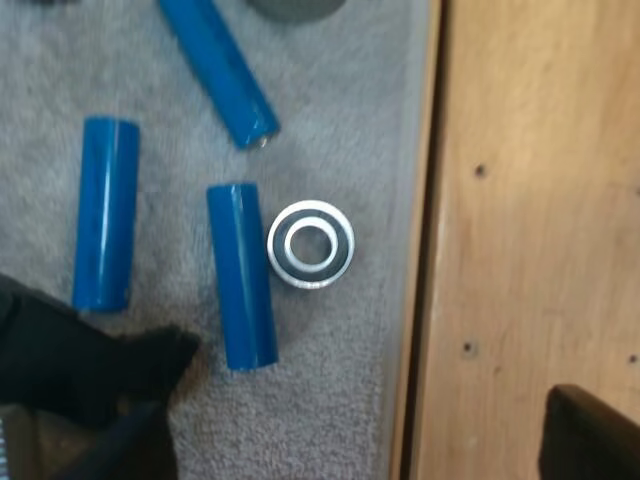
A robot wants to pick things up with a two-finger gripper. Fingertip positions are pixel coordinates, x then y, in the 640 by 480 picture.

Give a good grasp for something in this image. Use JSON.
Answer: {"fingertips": [[183, 283], [299, 268]]}

